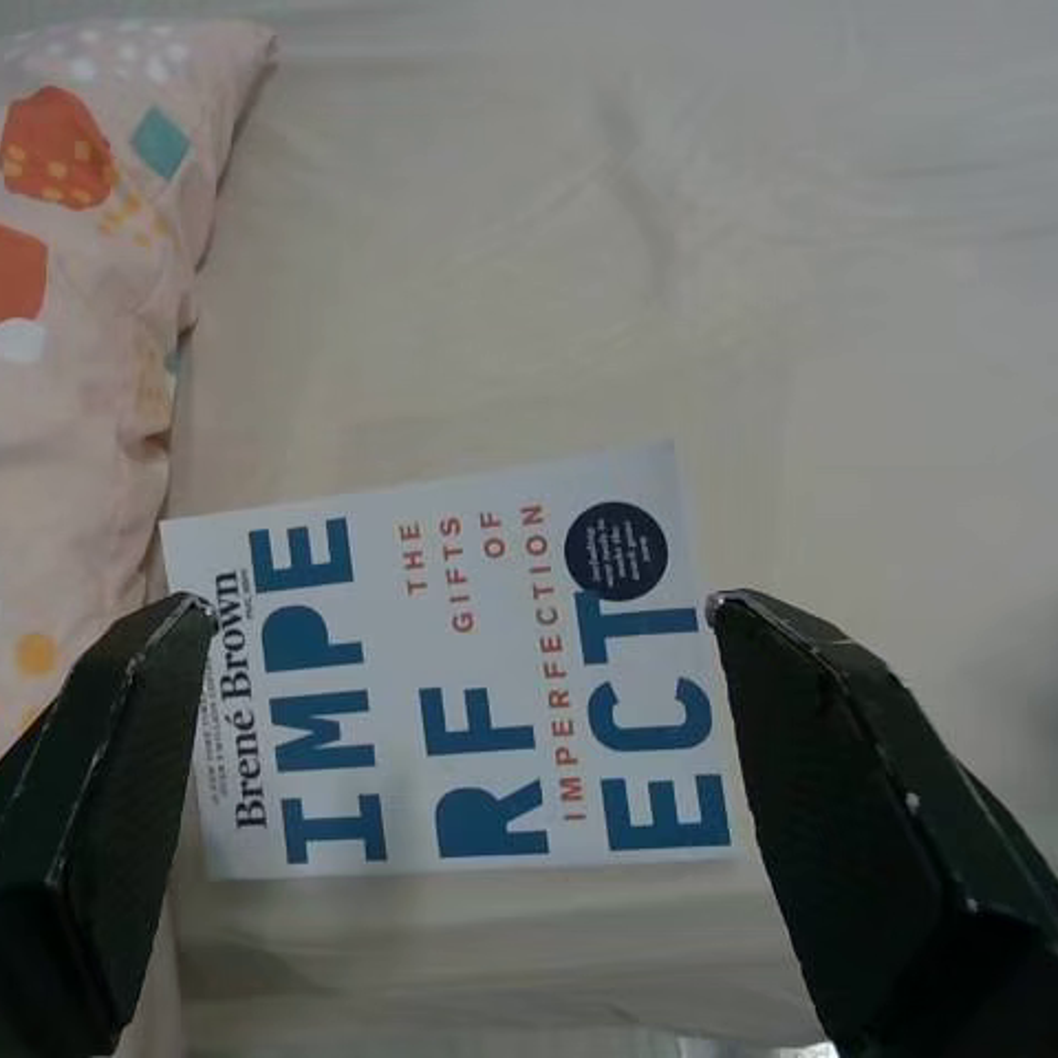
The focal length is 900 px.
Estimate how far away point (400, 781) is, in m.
0.34
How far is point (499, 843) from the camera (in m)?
0.33
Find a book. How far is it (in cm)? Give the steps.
Location: (448, 673)
Endpoints: (421, 482), (482, 870)
Apparent span = √((482 − 421)² + (870 − 482)²) = 393 px
Actual span ≈ 14.6 cm
Depth = focal length × actual span ÷ apparent span = 900 × 14.6 ÷ 393 = 33.4 cm
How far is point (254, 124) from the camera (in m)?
0.59
